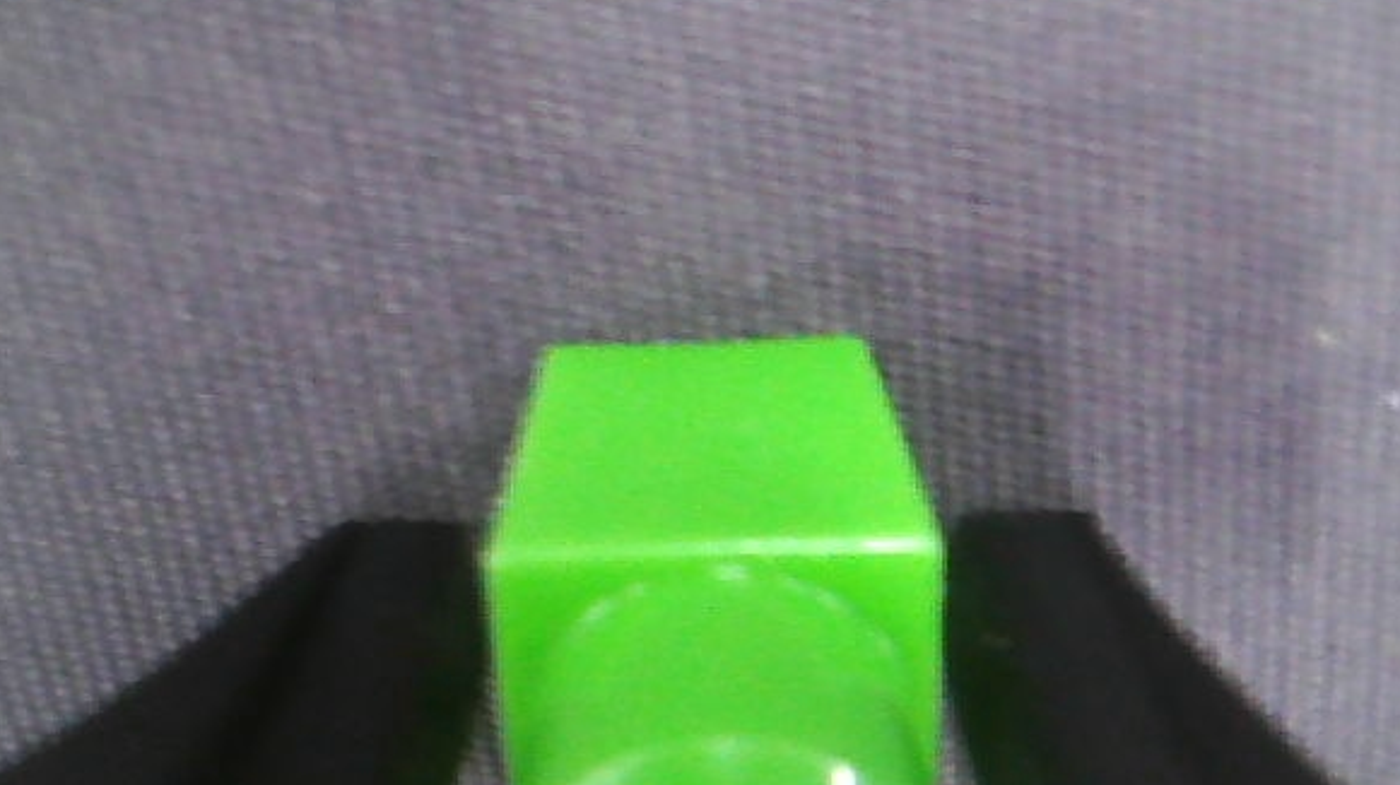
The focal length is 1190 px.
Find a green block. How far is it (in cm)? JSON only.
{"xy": [712, 564], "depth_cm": 8.0}
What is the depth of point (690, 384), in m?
0.10
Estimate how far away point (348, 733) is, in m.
0.08
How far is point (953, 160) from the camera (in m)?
0.10
